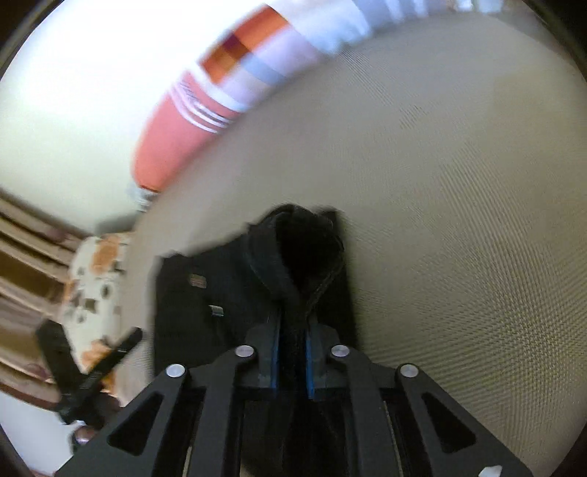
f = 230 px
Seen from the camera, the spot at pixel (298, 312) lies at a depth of 100 mm.
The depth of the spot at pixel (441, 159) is 131 mm.
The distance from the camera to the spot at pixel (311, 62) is 293 mm.
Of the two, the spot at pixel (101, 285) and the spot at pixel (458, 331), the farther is the spot at pixel (101, 285).
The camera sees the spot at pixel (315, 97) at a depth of 253 mm.
